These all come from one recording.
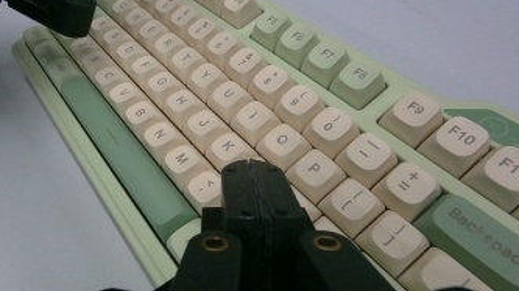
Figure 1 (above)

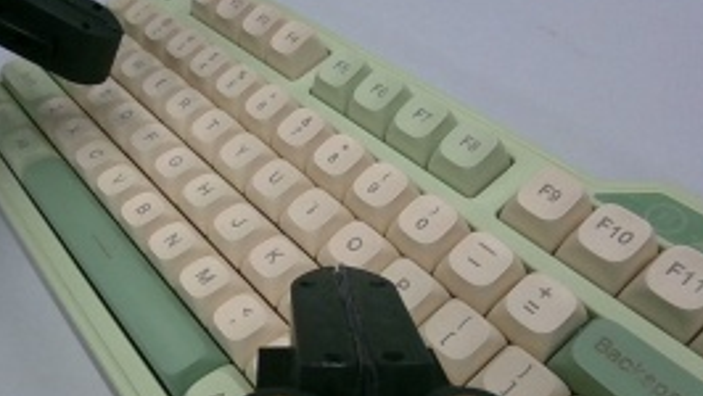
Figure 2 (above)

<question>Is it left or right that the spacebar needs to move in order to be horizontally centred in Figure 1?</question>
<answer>right</answer>
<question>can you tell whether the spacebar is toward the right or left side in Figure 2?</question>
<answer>left</answer>
